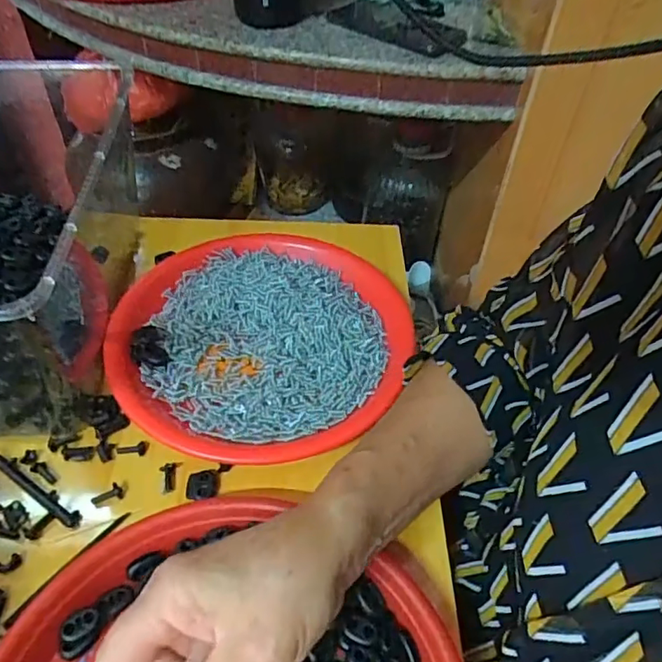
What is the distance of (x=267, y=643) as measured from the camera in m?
0.21

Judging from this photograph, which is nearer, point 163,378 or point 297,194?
point 163,378

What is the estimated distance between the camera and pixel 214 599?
22.1cm

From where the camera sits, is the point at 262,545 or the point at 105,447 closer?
the point at 262,545

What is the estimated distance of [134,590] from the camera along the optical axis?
1.033 ft

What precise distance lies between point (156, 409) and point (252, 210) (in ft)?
3.26

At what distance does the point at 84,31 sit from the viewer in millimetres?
743

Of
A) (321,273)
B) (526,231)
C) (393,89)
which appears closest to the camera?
(321,273)

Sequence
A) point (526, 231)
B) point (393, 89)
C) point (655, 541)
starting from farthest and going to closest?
point (526, 231) → point (393, 89) → point (655, 541)

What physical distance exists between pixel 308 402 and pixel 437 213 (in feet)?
2.73

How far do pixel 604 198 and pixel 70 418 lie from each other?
1.168 feet

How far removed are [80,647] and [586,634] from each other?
24.9 centimetres

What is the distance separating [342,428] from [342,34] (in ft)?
1.78

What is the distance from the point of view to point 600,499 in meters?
0.22

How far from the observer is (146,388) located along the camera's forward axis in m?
0.40

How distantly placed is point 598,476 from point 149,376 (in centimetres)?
30.9

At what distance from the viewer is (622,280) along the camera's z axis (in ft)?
0.79

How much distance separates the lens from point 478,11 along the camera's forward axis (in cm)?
80.4

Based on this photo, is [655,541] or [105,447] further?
[105,447]

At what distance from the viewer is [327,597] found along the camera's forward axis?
8.95 inches

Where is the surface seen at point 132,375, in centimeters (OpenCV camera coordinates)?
(-14.5, 3.2, 40.5)

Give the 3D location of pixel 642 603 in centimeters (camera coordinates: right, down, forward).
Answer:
(11.5, 10.1, 20.6)

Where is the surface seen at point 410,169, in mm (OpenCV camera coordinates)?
(153, -311, 1072)
